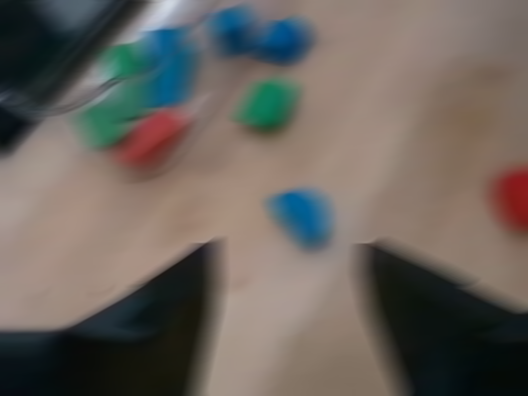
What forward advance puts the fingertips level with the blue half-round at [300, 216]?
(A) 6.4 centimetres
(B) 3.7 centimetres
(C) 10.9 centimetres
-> (C)
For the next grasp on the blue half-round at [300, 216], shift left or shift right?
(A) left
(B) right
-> (B)
